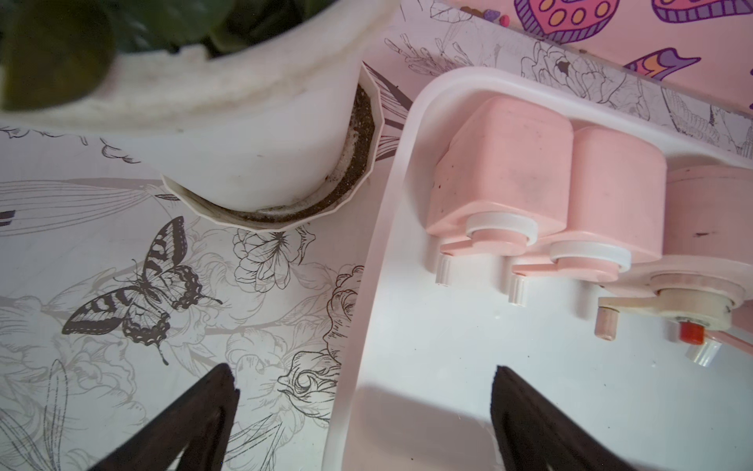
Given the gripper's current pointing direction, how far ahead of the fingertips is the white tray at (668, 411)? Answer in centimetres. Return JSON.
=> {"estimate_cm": 5.6}
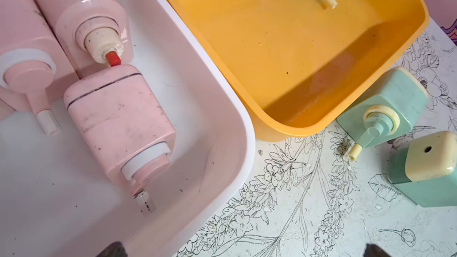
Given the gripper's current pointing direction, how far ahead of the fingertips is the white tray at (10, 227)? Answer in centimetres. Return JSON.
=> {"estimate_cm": 6.8}
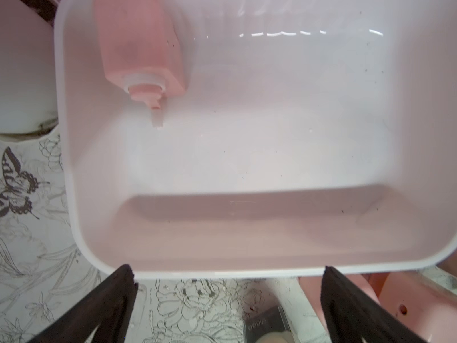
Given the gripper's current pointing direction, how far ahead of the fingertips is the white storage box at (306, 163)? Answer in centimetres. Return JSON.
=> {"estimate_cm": 14.3}
